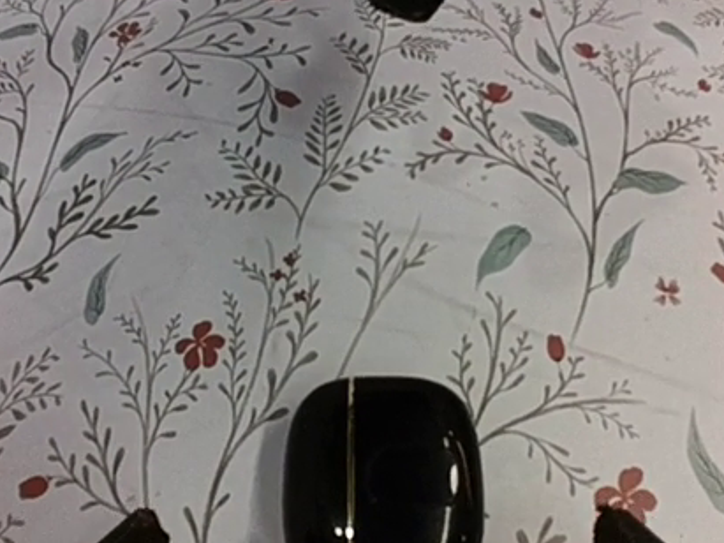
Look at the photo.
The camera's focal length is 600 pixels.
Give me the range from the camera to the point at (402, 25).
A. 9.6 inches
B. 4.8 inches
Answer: A.
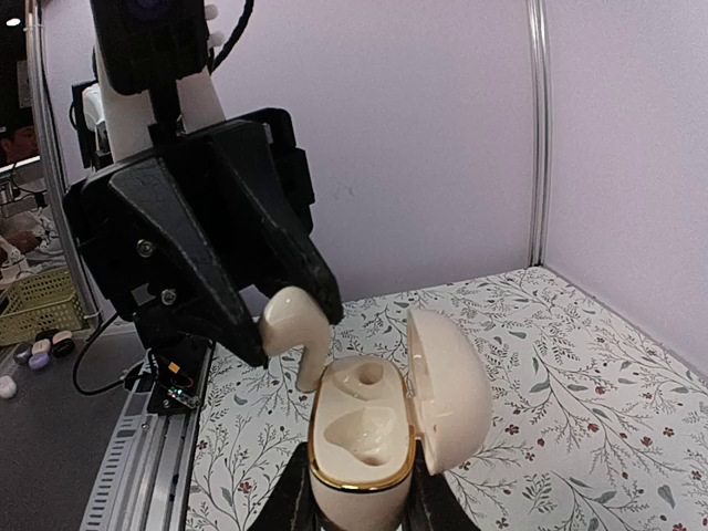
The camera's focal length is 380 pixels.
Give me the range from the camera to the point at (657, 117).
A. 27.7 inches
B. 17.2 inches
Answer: B.
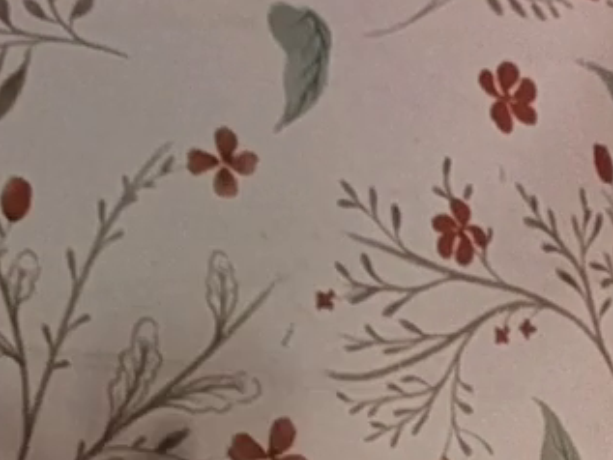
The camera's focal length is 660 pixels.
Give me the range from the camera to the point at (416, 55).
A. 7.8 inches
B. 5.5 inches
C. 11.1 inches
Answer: B.
